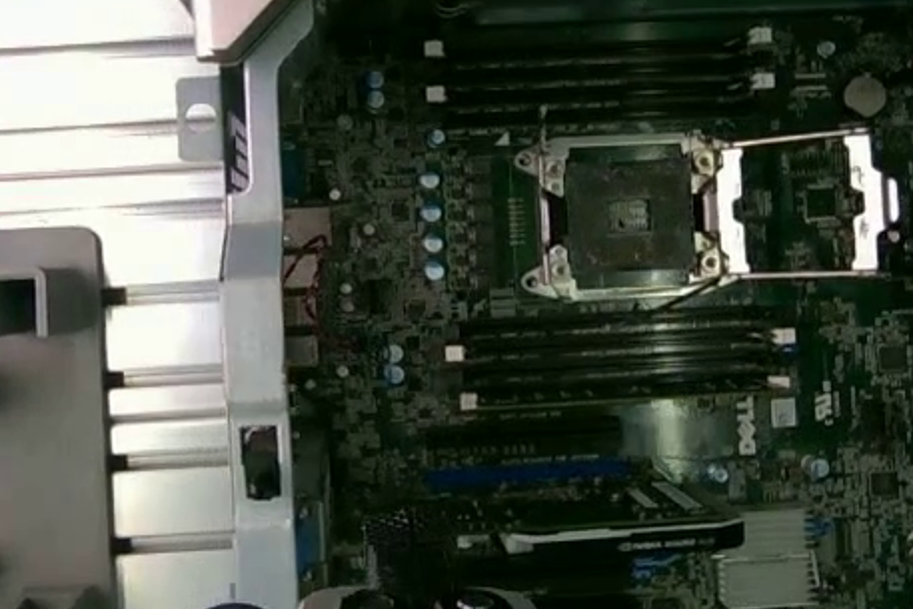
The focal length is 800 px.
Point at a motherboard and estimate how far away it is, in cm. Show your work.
Position in the image: (606, 276)
Opposite edges: (601, 34), (618, 593)
Apparent span = √((618 - 601)² + (593 - 34)²) = 559 px
True span ≈ 25.6 cm
Depth = focal length × true span / apparent span = 800 × 25.6 / 559 = 36.6 cm
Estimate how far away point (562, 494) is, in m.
0.328
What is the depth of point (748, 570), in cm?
35.7
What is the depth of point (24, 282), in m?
0.350
